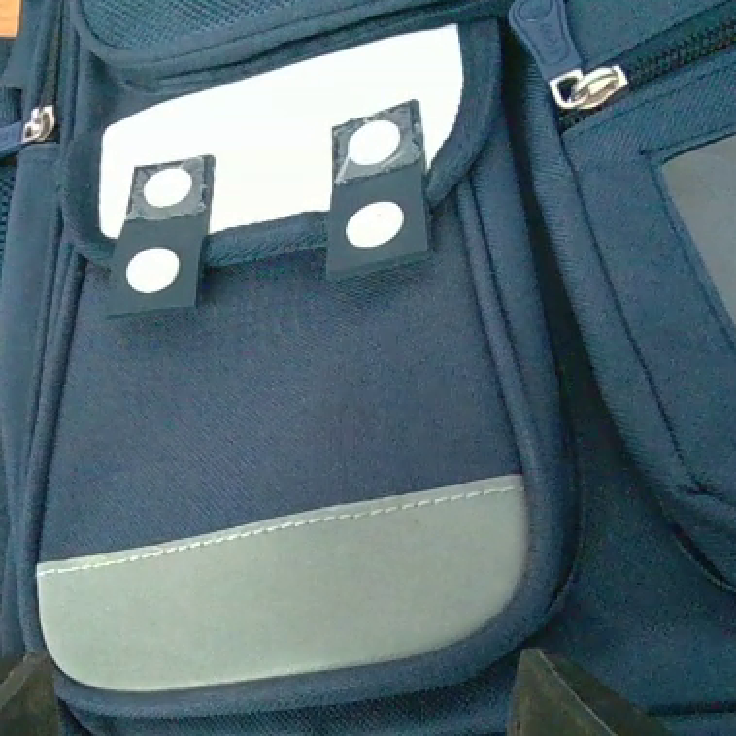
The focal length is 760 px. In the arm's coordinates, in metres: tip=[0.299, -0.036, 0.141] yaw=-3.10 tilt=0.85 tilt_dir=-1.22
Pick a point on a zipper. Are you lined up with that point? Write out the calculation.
Zipper: pixel (579, 90)
Where the gripper would land if it went straight down: (371, 699)
Error right in the image ≈ 0.053 m
Error up in the image ≈ 0.137 m
Image right, in the arm's axes = (cos(yaw), sin(yaw)) = (cos(-3.10), sin(-3.10)) = (-0.999, -0.042)
Image up, in the arm's axes = (-sin(yaw), cos(yaw)) = (0.042, -0.999)
Move = error right × image right + error up × image up = 0.053 × (-0.999, -0.042) + 0.137 × (0.042, -0.999) = (-0.047, -0.139) m
New position = tip + move = (0.299, -0.036) + (-0.047, -0.139) = (0.252, -0.175) m
Length of the move = √((-0.047)² + (-0.139)²) = 0.147 m
Lined up (within 0.02 m)? 0.147 ≥ 0.02, so no
